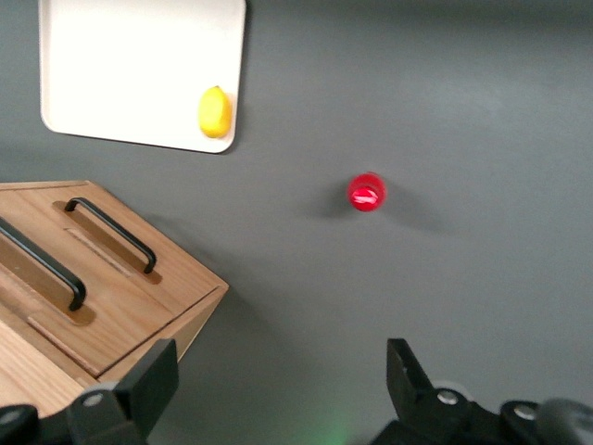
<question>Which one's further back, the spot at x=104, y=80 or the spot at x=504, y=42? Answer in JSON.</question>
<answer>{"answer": "spot at x=104, y=80"}</answer>
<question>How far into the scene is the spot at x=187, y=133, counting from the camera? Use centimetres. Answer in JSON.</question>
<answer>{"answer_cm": 62.6}</answer>
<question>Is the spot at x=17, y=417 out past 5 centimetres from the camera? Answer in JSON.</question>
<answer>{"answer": true}</answer>
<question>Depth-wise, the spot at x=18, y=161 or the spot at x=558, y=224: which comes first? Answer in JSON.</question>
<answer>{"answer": "spot at x=558, y=224"}</answer>
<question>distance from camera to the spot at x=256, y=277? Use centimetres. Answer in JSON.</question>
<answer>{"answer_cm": 65.9}</answer>
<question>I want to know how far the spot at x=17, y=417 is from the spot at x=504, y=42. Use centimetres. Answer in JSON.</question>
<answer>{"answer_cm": 65.5}</answer>
